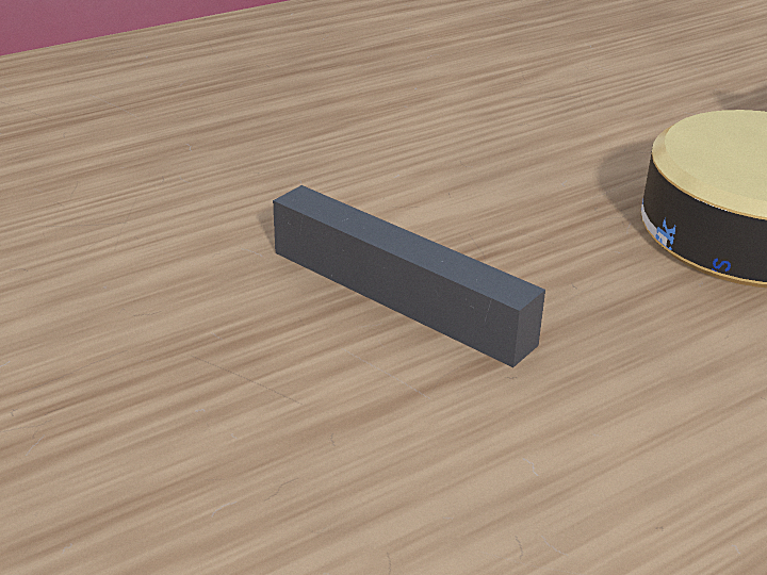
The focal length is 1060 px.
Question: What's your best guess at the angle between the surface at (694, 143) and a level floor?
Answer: ~0 deg.

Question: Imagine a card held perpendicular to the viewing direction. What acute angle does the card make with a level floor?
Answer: ~56 deg.

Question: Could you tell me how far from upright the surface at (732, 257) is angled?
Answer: ~0 deg.

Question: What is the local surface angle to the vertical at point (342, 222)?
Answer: ~90 deg.

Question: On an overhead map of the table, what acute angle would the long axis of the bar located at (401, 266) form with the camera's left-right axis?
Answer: ~39 deg.

